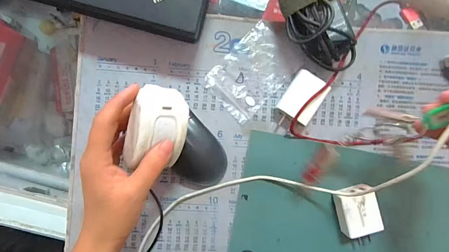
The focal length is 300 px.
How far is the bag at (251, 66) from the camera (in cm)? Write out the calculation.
Endpoints: (272, 32), (212, 92)
Actual span ~ 9.9 cm
Span in the image = sqrt((272 - 212)**2 + (92 - 32)**2) = 85 px
Distance from the camera = focal length * actual span / span in the image = 300 * 9.9 / 85 = 34.9 cm
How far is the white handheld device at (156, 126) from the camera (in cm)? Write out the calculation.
Endpoints: (168, 88), (168, 167)
Actual span ~ 7.1 cm
Span in the image = 167 - 88 = 79 px
Distance from the camera = focal length * actual span / span in the image = 300 * 7.1 / 79 = 27.0 cm
